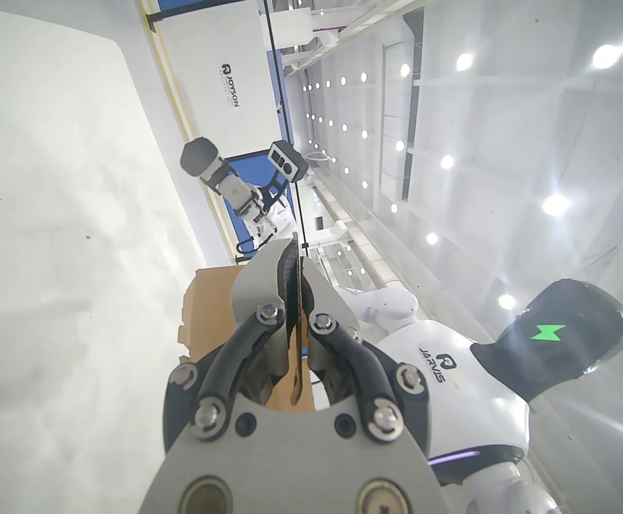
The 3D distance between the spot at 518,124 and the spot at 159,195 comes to 453 cm.
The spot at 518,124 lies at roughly 298 cm from the camera.
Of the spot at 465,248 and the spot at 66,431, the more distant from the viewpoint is the spot at 465,248.
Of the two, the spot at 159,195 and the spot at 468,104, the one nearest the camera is the spot at 159,195.
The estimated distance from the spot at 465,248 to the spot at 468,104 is 242 cm.
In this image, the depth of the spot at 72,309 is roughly 26 cm.
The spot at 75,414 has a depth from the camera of 23 cm.
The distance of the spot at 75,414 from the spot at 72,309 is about 11 cm.
